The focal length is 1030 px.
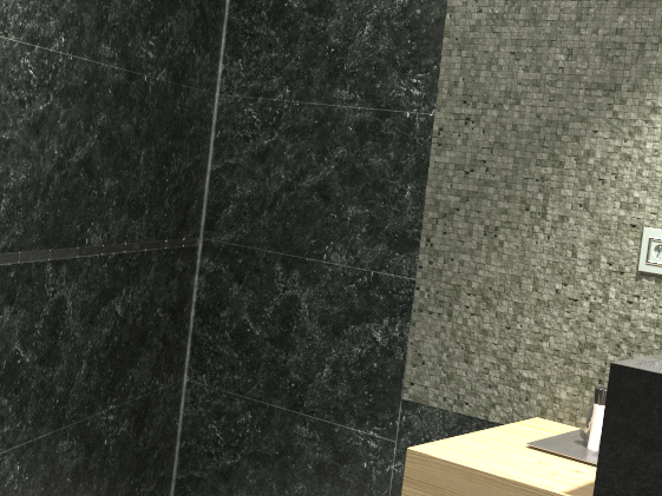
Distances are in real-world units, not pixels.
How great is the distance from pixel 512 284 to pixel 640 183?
53 cm

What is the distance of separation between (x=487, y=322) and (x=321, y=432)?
0.81 m

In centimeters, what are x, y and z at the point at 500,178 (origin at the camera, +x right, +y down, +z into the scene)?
(53, -22, 322)

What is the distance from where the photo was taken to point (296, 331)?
3795mm

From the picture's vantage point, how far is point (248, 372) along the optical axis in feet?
13.0

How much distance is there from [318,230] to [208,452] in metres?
1.00

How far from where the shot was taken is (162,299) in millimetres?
3888

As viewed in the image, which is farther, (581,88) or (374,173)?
(374,173)

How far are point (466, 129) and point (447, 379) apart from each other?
2.68ft

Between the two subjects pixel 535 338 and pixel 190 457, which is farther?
pixel 190 457

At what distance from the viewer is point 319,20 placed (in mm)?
3754

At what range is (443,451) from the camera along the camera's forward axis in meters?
2.63

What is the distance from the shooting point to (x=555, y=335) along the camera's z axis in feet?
10.1

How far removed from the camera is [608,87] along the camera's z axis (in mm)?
2965

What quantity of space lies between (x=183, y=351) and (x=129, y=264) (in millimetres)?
635

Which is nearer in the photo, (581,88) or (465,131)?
(581,88)

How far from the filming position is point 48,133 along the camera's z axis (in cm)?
305

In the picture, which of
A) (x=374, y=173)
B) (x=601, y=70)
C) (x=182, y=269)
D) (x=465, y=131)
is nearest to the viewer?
(x=601, y=70)

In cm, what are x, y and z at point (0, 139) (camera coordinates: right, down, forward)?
(-81, -27, 284)

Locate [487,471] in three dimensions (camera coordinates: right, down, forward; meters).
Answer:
(0.37, 0.54, 2.47)

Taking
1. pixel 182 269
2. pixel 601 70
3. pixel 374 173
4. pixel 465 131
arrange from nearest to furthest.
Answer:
pixel 601 70 → pixel 465 131 → pixel 374 173 → pixel 182 269

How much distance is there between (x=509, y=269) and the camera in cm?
319

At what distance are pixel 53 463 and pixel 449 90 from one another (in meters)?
1.66
